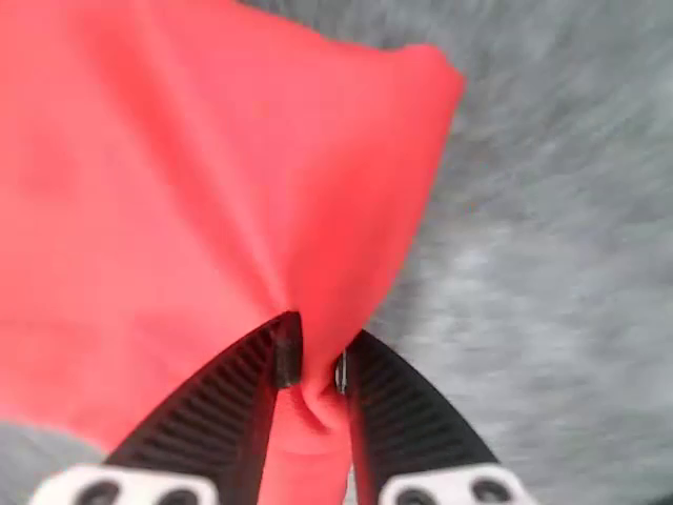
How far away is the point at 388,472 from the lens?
0.082m

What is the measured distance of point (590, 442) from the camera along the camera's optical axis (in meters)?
0.191

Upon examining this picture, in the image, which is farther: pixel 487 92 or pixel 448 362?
pixel 448 362

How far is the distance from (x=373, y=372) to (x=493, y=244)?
59mm

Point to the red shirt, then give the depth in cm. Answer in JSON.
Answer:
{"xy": [211, 189], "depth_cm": 12.7}

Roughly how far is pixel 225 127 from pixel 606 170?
0.334 ft

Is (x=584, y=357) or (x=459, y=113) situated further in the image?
(x=584, y=357)

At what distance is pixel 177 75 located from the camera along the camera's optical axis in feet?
0.368

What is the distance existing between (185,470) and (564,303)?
0.409ft

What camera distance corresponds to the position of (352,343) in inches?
4.96

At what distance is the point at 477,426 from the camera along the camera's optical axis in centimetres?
18.9

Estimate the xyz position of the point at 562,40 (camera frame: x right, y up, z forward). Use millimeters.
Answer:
(50, 50, 111)

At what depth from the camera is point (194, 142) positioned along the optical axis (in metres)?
0.121

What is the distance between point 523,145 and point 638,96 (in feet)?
0.095

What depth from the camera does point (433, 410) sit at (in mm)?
96

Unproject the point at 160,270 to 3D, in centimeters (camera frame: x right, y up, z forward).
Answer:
(-5.6, -0.5, 14.3)

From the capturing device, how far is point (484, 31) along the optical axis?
0.362 feet

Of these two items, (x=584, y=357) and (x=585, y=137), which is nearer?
(x=585, y=137)
